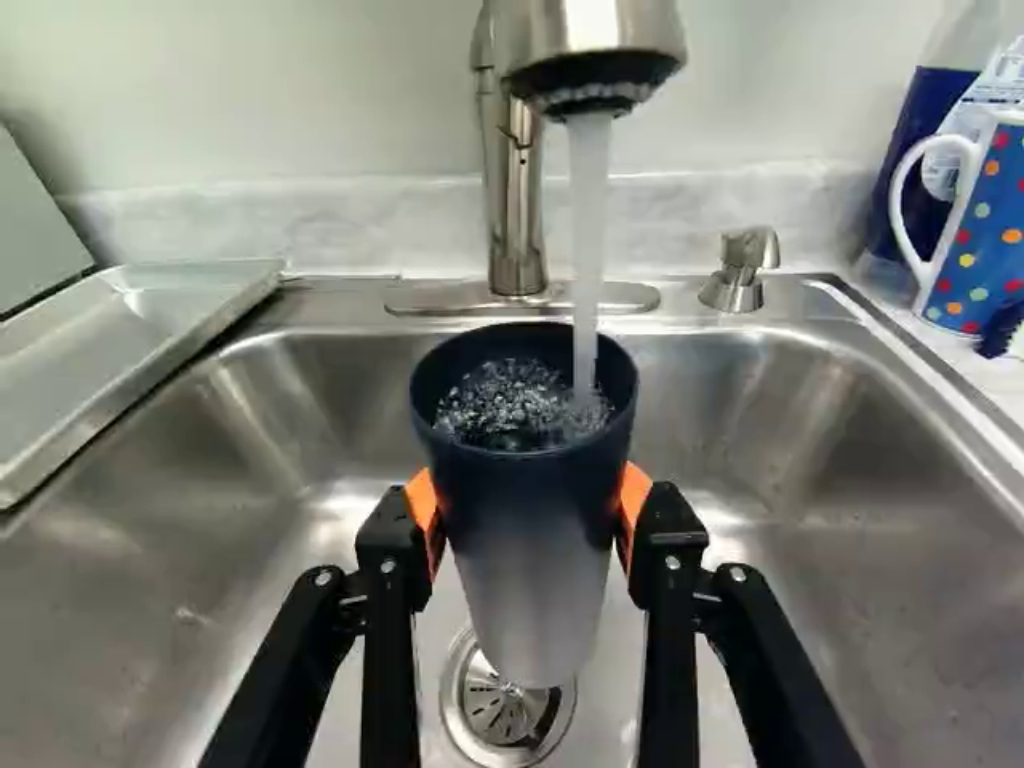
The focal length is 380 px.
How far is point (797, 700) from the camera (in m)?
0.09
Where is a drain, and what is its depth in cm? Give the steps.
Pixel: (503, 724)
Edges: (441, 679), (559, 741)
Apparent span = √((559 − 441)² + (741 − 679)²) = 133 px
True span ≈ 10.5 cm
Depth = focal length × true span ÷ apparent span = 380 × 10.5 ÷ 133 = 30.0 cm
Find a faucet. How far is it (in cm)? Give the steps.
Pixel: (733, 292)
Edges: (726, 310), (760, 226)
Apparent span = √((760 − 726)² + (310 − 226)²) = 91 px
True span ≈ 7.3 cm
Depth = focal length × true span ÷ apparent span = 380 × 7.3 ÷ 91 = 30.5 cm
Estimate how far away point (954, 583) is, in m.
0.21
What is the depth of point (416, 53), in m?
0.34
